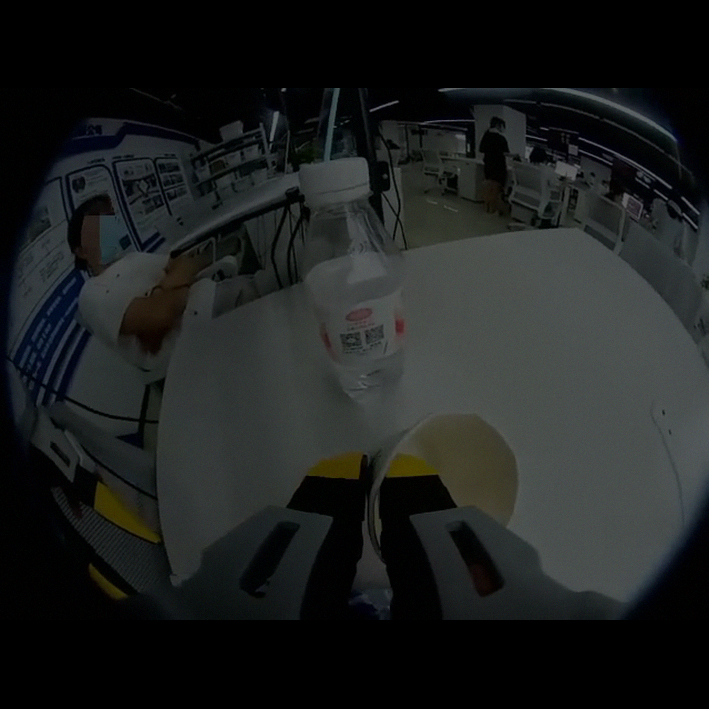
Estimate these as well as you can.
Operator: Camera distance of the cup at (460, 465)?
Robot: ~0.113 m.
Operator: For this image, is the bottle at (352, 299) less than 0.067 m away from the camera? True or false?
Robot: False.
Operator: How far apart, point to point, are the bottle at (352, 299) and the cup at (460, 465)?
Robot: ~0.108 m.
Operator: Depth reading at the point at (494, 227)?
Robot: ~2.329 m.
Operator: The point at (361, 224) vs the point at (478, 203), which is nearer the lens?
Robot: The point at (361, 224).
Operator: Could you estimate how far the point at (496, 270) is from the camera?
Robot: ~0.315 m.
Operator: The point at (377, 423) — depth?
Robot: ~0.184 m.
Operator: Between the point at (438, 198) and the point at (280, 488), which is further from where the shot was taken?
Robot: The point at (438, 198).
